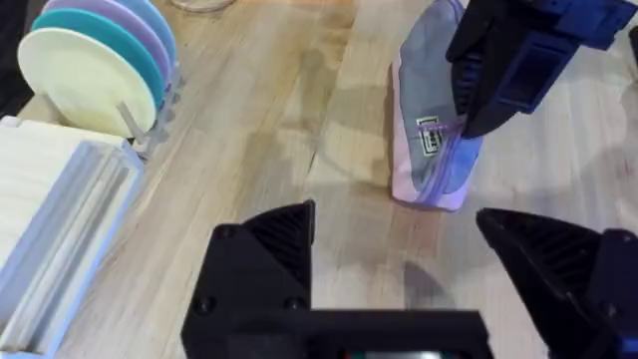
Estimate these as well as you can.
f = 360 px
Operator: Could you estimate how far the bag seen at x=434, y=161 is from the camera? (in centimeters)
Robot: 31.1cm
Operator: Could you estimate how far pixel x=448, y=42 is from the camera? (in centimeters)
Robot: 34.7cm
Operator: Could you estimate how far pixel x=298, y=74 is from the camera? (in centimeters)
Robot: 43.7cm
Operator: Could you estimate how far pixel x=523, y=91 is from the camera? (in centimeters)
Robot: 24.0cm
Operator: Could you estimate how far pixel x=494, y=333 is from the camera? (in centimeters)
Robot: 30.4cm
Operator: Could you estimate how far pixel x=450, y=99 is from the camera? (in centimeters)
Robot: 31.6cm
